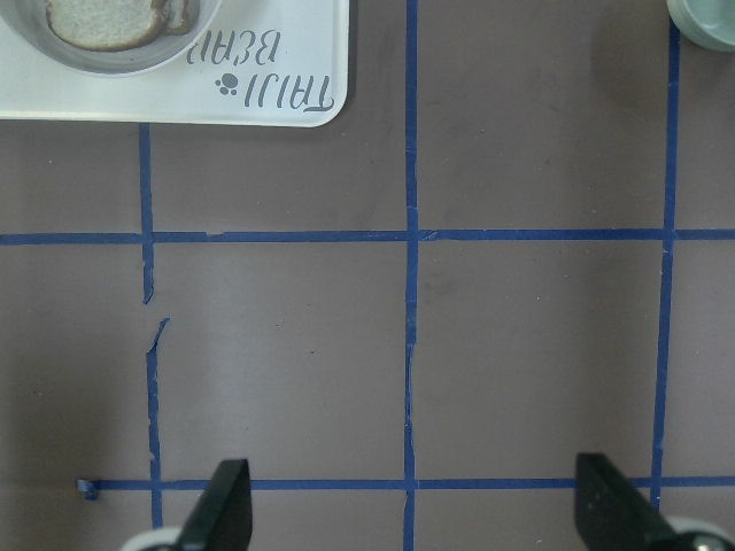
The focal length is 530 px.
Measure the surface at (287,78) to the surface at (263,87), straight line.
around 2.3 centimetres
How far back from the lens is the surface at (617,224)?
around 49.4 centimetres
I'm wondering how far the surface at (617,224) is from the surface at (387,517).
around 35.4 centimetres
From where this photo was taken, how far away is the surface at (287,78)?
around 48.1 centimetres
